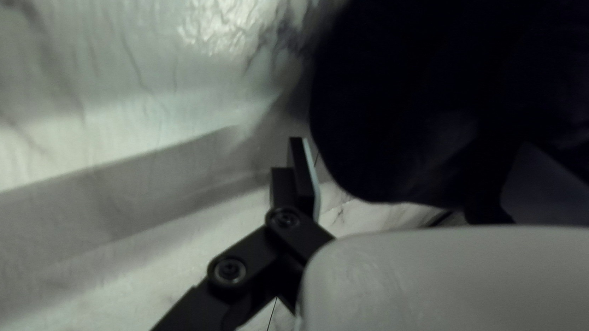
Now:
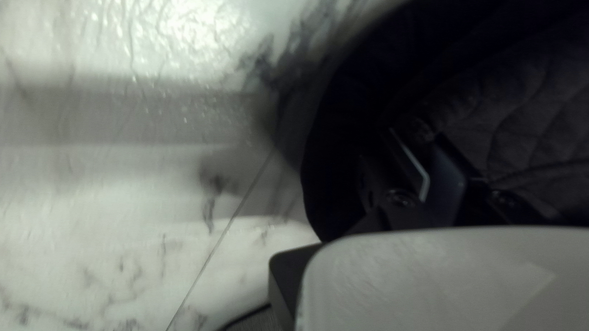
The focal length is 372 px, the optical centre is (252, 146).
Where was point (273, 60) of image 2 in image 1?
[296, 23]
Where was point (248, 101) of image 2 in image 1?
[283, 80]
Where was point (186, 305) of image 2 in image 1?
hidden
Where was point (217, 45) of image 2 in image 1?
[227, 27]
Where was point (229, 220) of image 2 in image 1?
hidden
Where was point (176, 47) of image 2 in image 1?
[182, 46]
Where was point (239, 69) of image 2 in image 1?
[261, 46]
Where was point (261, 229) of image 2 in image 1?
[335, 206]
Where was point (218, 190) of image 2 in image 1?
hidden
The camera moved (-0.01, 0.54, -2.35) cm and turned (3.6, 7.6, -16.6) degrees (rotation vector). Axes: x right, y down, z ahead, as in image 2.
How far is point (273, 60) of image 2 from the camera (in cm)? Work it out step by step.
Same point in image 1: (296, 23)
Lens distortion: small
With the camera's turn undone = (296, 23) rotated by (-3.6, -7.6, 16.6) degrees = (276, 60)
Parallax in x = 276 - 273 = 3 px, too small to triangulate
Estimated depth ≈ 17.5 cm
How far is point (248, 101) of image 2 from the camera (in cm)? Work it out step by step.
Same point in image 1: (283, 80)
Lens distortion: small
With the camera's turn undone = (283, 80) rotated by (-3.6, -7.6, 16.6) degrees = (248, 108)
Parallax in y = 108 - 101 = 7 px, too small to triangulate
Estimated depth ≈ 18.9 cm
